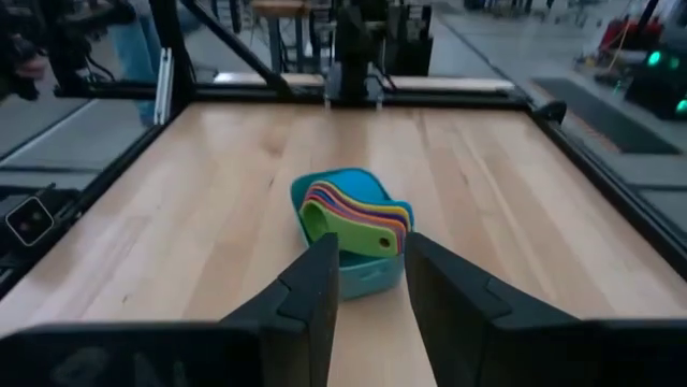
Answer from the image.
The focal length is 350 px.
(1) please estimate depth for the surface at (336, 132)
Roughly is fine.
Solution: 64 cm
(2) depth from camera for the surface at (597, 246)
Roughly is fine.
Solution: 41 cm
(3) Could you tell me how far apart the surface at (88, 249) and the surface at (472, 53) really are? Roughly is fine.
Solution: 432 cm
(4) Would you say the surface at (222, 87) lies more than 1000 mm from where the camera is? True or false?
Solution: False
